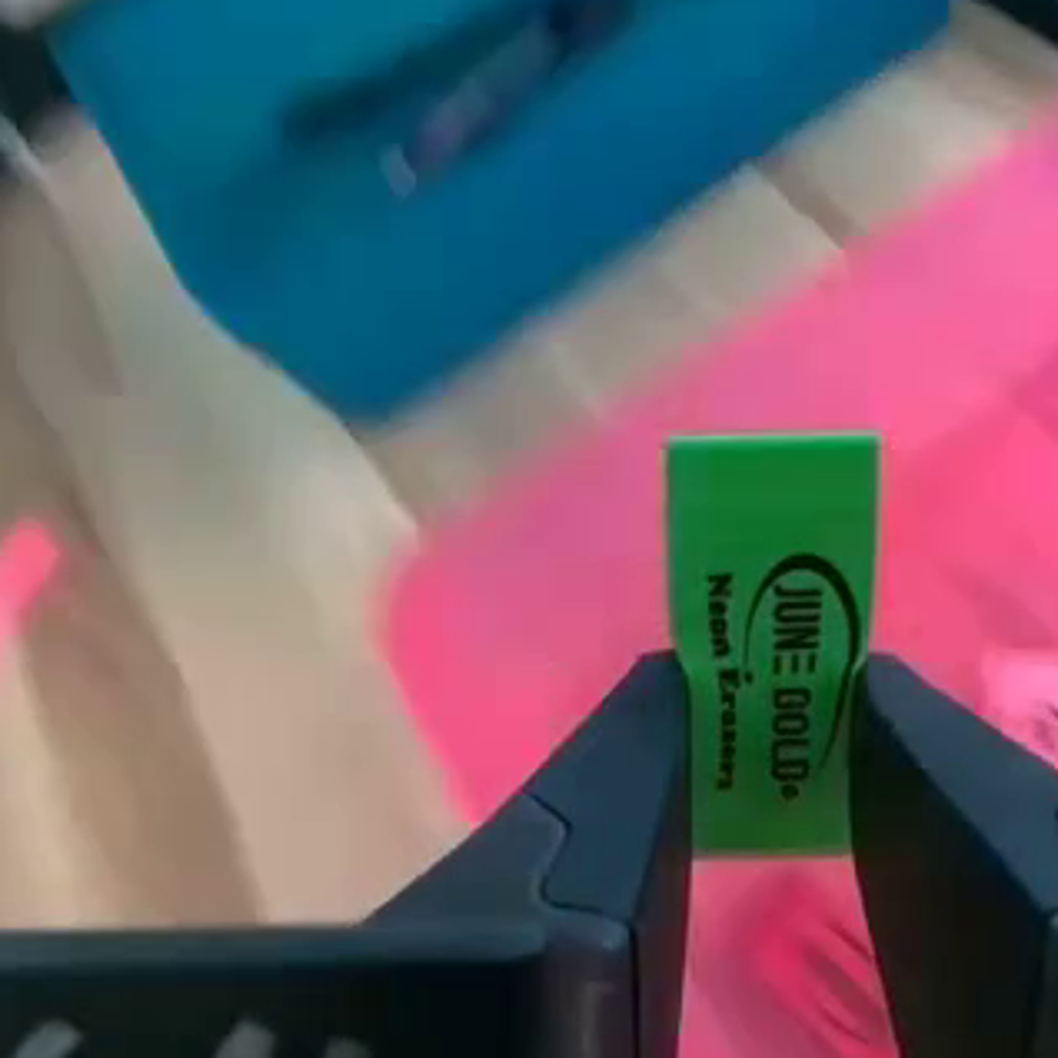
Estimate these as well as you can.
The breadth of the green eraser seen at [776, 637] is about 2 centimetres.
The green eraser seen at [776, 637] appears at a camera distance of 10 centimetres.
